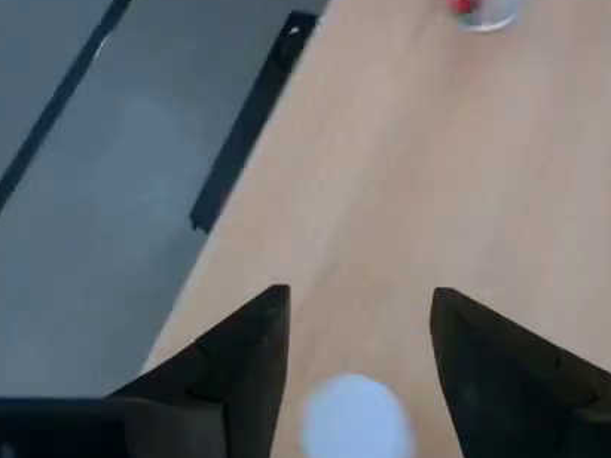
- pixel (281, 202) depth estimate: 0.21 meters
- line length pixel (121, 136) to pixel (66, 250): 0.36 meters
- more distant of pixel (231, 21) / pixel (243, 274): Pixel (231, 21)
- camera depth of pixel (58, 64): 1.56 meters
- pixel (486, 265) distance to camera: 0.18 meters
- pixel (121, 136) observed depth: 1.41 meters
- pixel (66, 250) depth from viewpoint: 1.30 meters
